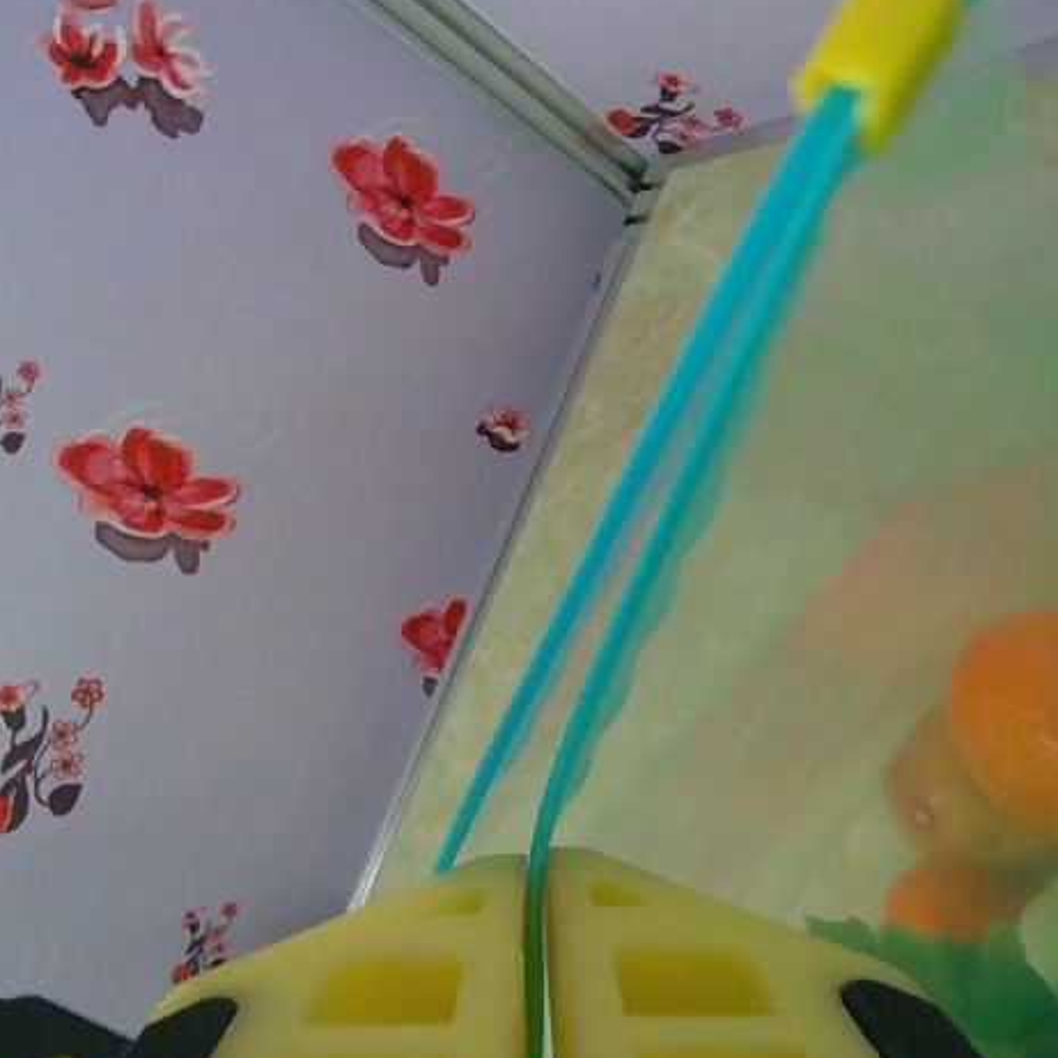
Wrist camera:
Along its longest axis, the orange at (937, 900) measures 5 centimeters.
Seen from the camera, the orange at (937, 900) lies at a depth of 33 centimeters.
